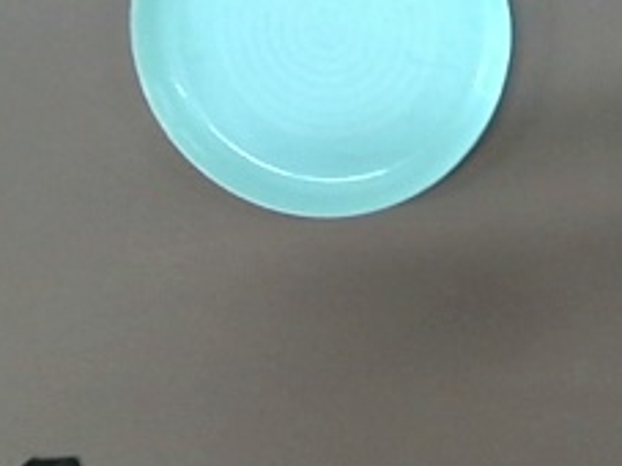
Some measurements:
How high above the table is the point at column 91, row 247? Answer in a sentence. Its height is 0.0 cm.
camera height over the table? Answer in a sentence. It's 51.5 cm up.
